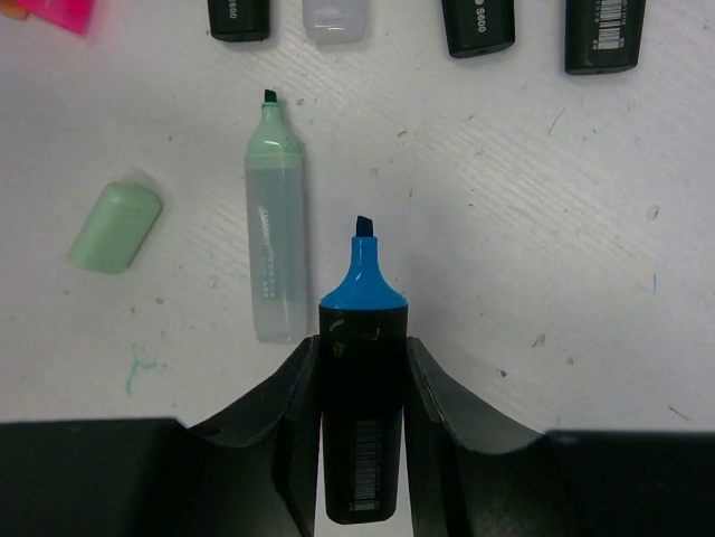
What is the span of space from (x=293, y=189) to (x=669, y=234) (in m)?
0.147

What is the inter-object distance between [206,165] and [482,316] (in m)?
0.135

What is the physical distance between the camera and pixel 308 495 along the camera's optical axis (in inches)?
3.49

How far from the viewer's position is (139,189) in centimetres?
18.7

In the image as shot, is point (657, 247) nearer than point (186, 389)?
Yes

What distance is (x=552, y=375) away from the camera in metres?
0.182

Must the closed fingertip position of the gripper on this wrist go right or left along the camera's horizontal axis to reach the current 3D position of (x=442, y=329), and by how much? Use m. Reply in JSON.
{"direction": "right", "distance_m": 0.034}

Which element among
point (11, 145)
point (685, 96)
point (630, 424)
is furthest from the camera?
point (11, 145)

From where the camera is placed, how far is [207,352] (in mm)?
206

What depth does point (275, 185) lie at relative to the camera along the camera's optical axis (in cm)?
17.4

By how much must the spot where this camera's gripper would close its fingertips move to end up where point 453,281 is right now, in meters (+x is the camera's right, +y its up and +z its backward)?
(0.037, 0.015, -0.033)

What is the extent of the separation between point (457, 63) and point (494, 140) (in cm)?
3.3

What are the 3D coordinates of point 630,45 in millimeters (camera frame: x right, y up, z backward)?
(90, 79, -148)

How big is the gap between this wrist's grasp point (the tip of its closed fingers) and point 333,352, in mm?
19

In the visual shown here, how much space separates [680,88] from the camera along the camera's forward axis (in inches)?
6.20

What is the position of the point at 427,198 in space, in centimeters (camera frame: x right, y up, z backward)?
(2.5, 3.1, -17.8)

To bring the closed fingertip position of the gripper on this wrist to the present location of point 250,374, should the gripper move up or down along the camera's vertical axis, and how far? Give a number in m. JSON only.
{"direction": "down", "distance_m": 0.028}

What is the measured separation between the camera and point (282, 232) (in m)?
0.176

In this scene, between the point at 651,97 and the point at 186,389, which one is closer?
the point at 651,97

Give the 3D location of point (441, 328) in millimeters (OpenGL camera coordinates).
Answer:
(32, -22, -186)

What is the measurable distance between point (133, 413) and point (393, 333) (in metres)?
0.159

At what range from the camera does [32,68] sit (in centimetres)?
19.6

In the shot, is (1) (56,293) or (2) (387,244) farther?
(1) (56,293)

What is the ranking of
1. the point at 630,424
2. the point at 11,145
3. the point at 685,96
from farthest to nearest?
the point at 11,145 > the point at 630,424 > the point at 685,96

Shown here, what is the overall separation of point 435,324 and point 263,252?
0.255ft

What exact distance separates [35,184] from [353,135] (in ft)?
0.508

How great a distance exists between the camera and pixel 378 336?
0.438 ft
